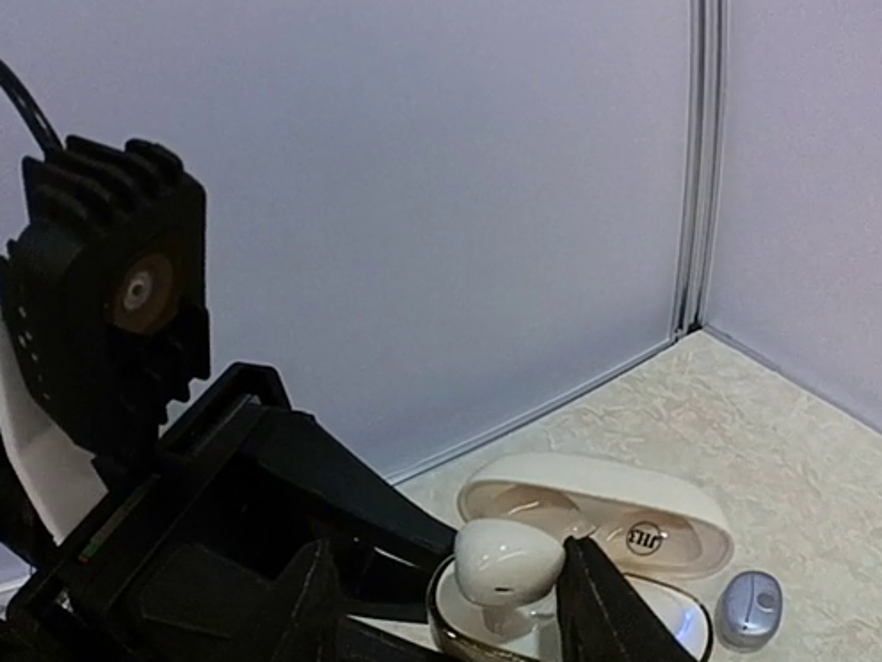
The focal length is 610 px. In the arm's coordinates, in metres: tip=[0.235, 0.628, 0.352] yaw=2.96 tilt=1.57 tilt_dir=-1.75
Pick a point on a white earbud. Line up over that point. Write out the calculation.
White earbud: at (505, 561)
Where the gripper would land: (452, 599)
Gap right in the picture ≈ 0.010 m
Gap up in the picture ≈ -0.003 m
Picture right, in the arm's axes = (cos(yaw), sin(yaw)) = (cos(2.96), sin(2.96)) = (-0.984, 0.181)
Picture up, in the arm's axes = (-sin(yaw), cos(yaw)) = (-0.181, -0.984)
Move = gap right * picture right + gap up * picture up = 0.010 * (-0.984, 0.181) + (-0.003) * (-0.181, -0.984) = (-0.009, 0.005) m
Goal = tip + move = (0.235, 0.628) + (-0.009, 0.005) = (0.226, 0.633) m
Length of the move = sqrt((-0.009)^2 + 0.005^2) = 0.010 m
Lined up already (within 0.02 m)? 0.010 < 0.02, so yes
